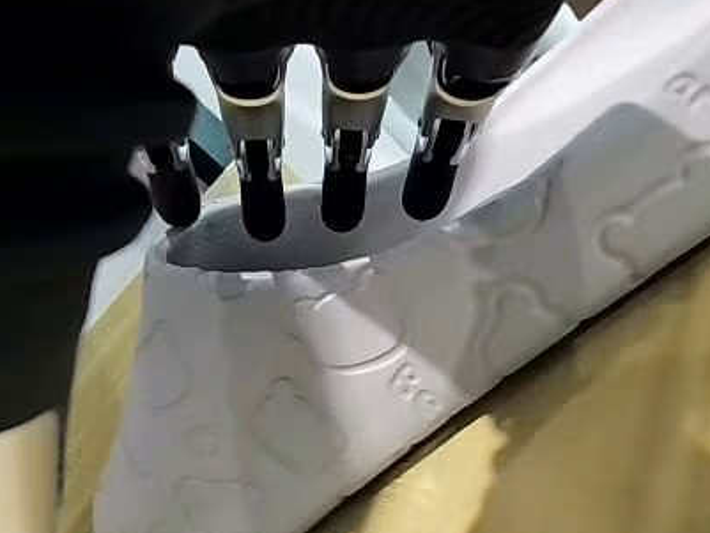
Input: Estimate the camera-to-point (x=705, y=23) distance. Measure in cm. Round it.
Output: 14 cm.
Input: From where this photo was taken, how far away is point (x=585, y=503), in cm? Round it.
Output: 10 cm.
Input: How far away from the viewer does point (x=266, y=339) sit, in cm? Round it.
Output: 13 cm.
